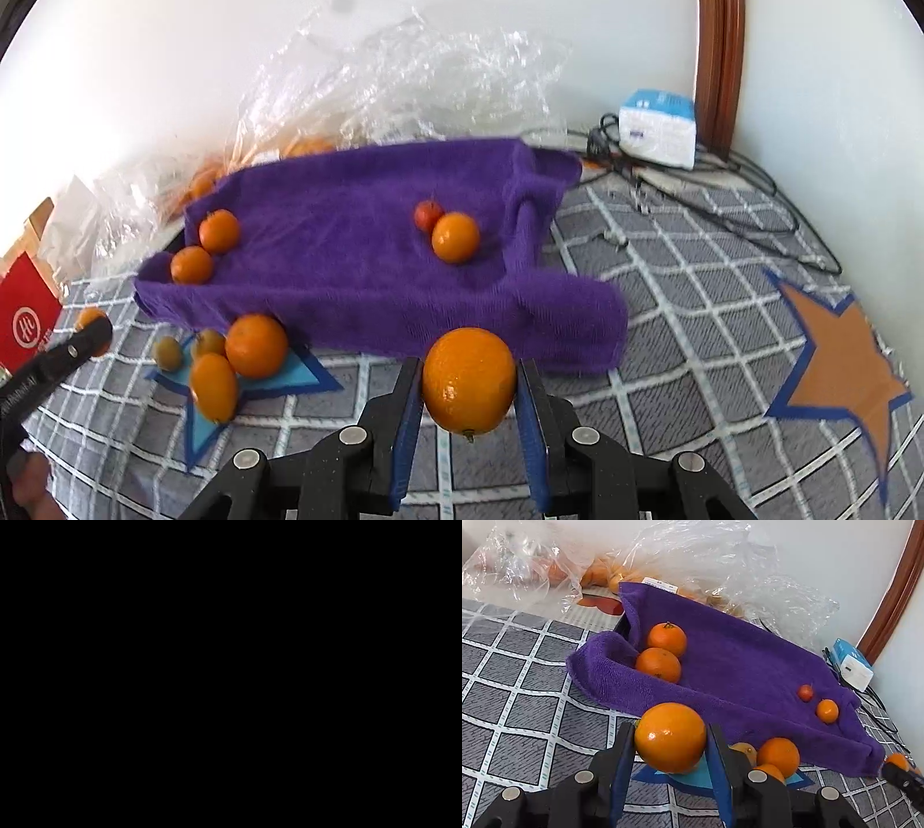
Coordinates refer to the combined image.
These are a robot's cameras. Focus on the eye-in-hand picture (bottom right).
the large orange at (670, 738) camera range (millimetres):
99
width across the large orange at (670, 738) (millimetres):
31
